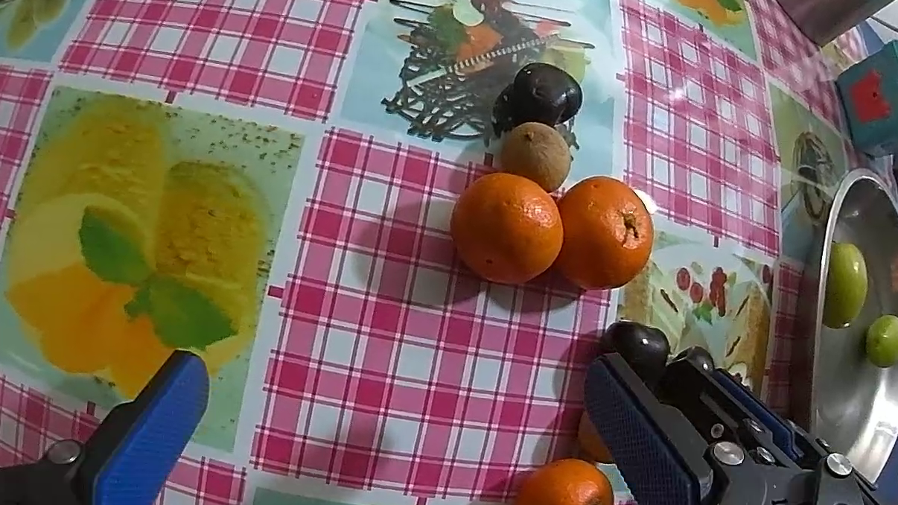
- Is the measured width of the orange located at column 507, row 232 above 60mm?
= no
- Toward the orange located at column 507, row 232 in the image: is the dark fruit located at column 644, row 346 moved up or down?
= up
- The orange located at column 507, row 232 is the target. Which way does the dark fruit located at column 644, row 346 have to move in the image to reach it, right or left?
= left
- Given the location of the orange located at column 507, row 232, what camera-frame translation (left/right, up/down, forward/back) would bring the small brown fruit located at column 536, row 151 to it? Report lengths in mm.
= left 15 / down 27 / back 18
